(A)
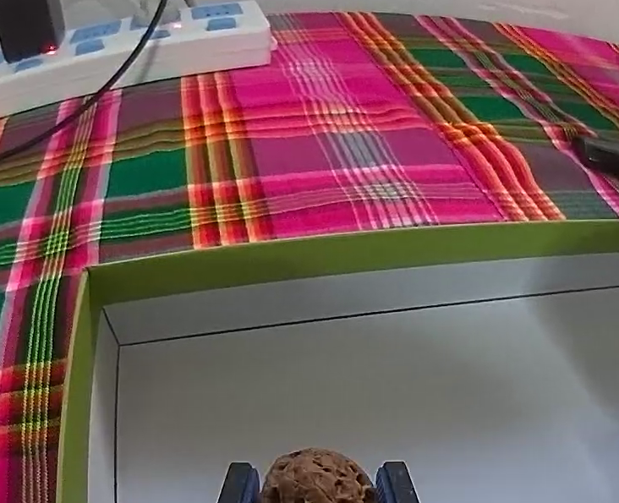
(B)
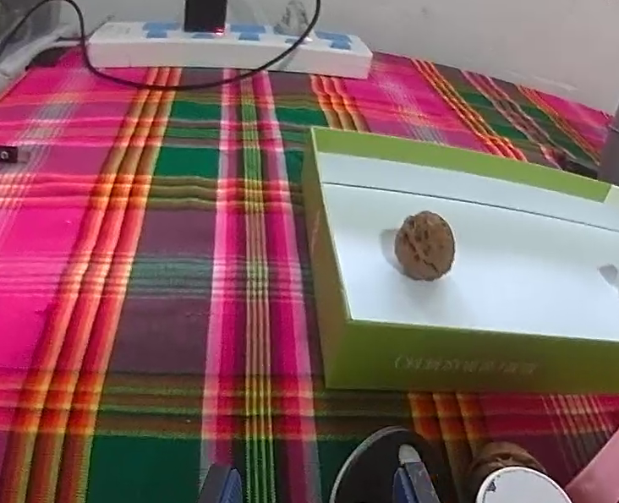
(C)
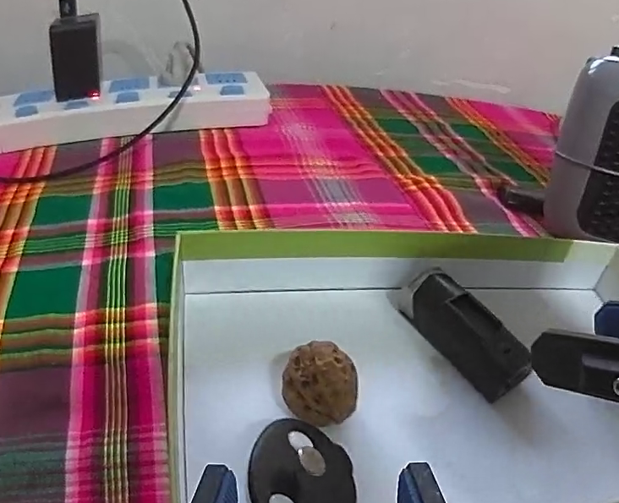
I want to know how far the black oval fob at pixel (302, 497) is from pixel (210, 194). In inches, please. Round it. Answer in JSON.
{"value_in": 8}
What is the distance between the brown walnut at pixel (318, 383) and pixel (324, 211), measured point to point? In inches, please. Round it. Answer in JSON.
{"value_in": 6}
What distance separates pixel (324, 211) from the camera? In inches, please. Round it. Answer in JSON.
{"value_in": 12}
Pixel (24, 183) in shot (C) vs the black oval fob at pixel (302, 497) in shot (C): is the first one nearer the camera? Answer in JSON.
{"value": false}
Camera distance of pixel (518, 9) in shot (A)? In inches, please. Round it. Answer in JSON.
{"value_in": 18}
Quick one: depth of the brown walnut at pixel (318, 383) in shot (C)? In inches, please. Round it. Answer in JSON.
{"value_in": 7}
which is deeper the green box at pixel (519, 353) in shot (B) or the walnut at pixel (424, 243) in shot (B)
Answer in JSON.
{"value": "walnut"}
